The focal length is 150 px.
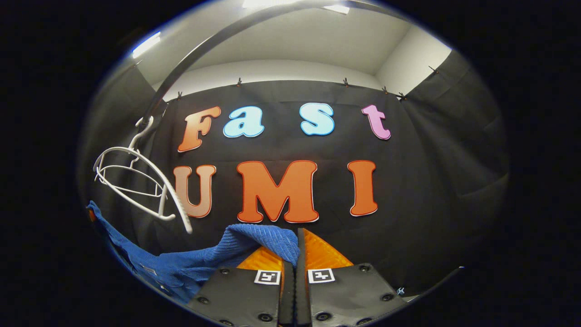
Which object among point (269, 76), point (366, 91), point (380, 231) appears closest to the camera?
point (380, 231)

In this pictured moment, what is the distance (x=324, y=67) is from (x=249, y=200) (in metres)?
2.036

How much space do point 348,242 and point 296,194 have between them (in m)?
0.349

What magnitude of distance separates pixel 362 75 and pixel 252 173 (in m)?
2.162

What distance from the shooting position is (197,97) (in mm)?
766

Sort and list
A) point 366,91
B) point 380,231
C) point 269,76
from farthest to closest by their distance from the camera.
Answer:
point 269,76
point 366,91
point 380,231

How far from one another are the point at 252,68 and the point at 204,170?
1.688 meters

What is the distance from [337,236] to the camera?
1.752 ft

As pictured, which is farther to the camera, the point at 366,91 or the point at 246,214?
the point at 366,91

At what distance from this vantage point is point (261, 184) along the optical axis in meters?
0.596

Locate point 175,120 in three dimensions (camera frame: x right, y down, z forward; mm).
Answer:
(-784, -360, 700)

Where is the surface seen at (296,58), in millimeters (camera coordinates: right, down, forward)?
(70, -1764, 1523)

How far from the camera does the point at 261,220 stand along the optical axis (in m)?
0.554

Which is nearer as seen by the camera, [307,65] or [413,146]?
[413,146]

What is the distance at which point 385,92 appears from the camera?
2.707 ft

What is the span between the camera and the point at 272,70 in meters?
1.417

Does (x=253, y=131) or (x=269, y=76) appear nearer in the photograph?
(x=253, y=131)

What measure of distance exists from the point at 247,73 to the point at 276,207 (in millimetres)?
1772

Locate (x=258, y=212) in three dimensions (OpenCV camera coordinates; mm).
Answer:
(-136, 213, 564)

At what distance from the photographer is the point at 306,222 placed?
55.2cm

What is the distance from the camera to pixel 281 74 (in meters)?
1.395

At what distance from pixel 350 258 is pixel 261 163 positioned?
644 mm

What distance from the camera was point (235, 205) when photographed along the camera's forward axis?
1.864 ft
